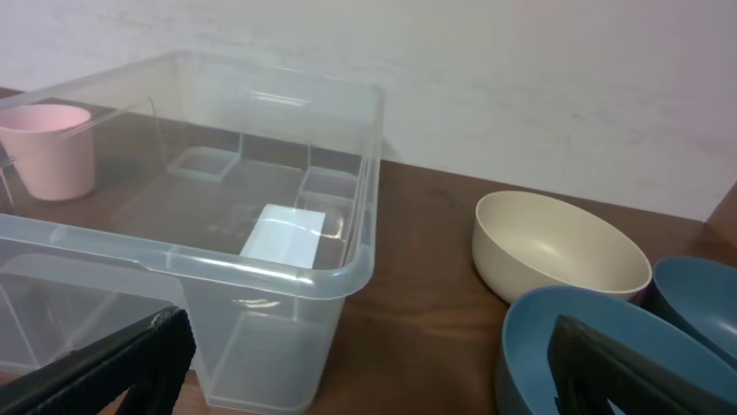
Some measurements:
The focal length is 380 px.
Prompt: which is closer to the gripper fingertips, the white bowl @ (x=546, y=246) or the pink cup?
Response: The pink cup.

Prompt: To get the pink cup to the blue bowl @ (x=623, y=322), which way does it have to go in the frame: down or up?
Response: Down.

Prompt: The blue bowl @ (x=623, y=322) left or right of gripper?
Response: Right.

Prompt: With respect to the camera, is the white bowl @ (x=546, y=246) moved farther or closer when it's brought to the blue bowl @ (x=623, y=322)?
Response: Closer.

